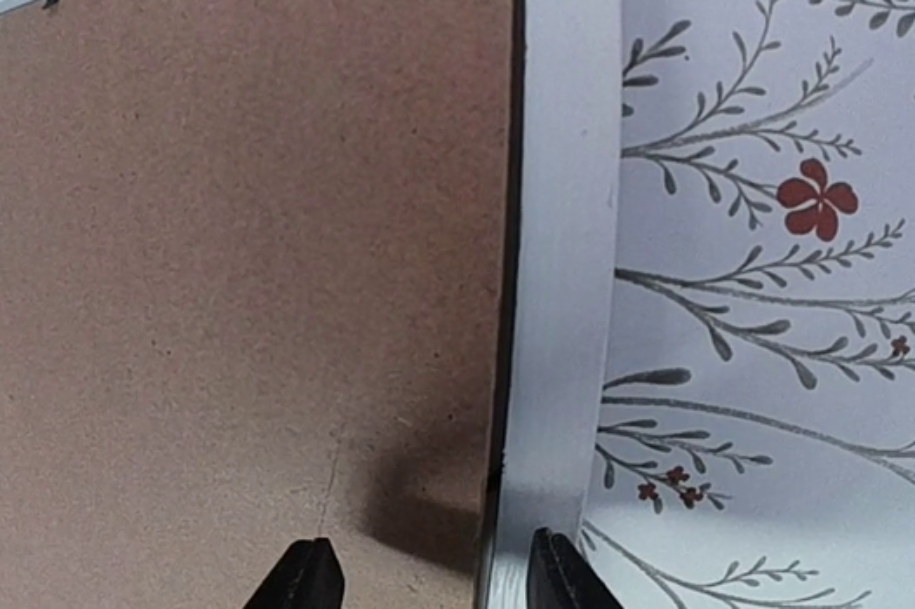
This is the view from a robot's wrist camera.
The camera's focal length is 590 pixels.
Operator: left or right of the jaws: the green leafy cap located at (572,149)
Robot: The camera can't see the green leafy cap from here.
Operator: Give the horizontal offset in the image from the fingertips to the board located at (192,282). Answer in centimetres.
Robot: 5.0 cm left
